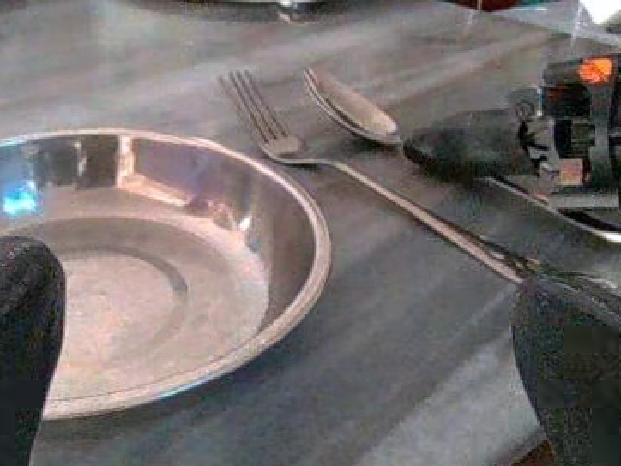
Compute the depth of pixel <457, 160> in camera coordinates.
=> 33.7 cm
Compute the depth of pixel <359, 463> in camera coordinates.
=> 19.8 cm
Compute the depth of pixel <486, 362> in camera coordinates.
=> 24.0 cm
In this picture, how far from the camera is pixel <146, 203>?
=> 28.4 cm
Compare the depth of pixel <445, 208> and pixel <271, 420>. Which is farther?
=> pixel <445, 208>
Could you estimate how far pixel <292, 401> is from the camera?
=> 21.4 cm
